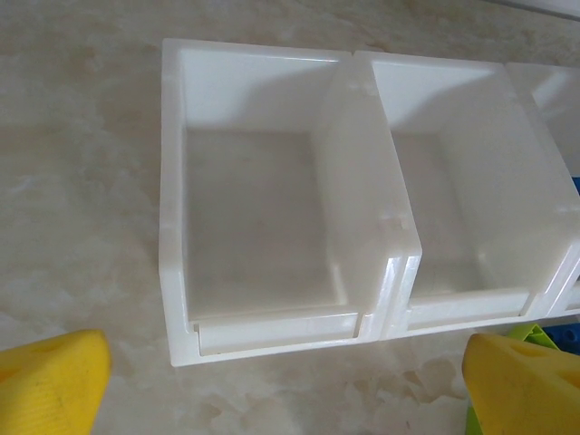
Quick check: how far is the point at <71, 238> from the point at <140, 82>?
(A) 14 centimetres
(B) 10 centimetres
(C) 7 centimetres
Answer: (A) 14 centimetres
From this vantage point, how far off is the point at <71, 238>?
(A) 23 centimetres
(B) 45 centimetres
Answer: (A) 23 centimetres
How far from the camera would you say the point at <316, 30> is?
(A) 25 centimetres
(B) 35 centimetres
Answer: (B) 35 centimetres
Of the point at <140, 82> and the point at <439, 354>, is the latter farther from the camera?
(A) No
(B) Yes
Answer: (A) No
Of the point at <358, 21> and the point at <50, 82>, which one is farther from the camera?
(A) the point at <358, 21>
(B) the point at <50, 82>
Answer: (A) the point at <358, 21>
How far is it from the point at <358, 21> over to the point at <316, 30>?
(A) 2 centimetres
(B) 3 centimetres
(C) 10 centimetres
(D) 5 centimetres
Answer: (D) 5 centimetres
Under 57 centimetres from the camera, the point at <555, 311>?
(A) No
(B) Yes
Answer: (B) Yes
